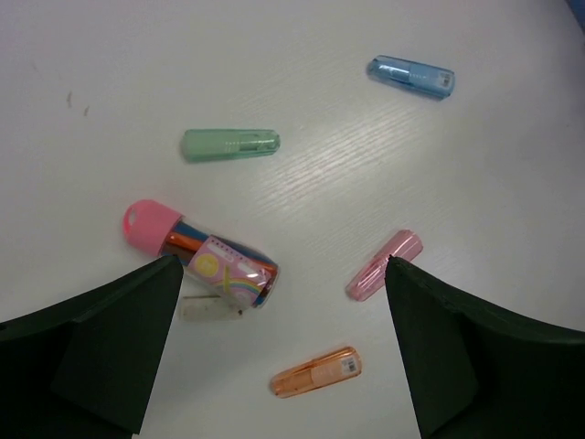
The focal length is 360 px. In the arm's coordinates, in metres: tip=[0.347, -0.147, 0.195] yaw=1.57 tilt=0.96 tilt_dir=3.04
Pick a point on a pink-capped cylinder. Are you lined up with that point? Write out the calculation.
Pink-capped cylinder: at (239, 273)
Spot straight below the gripper: (261, 256)
Gap right in the picture ≈ -0.018 m
Gap up in the picture ≈ -0.013 m
Picture right, in the arm's axes = (cos(yaw), sin(yaw)) = (cos(1.57), sin(1.57)) = (0.001, 1.000)
Picture up, in the arm's axes = (-sin(yaw), cos(yaw)) = (-1.000, 0.001)
Move = gap right * picture right + gap up * picture up = -0.018 * (0.001, 1.000) + (-0.013) * (-1.000, 0.001) = (0.013, -0.018) m
Goal = tip + move = (0.347, -0.147) + (0.013, -0.018) = (0.360, -0.165) m
Length of the move = sqrt(0.013^2 + (-0.018)^2) = 0.022 m
Lined up (within 0.02 m)? 0.022 >= 0.02, so no
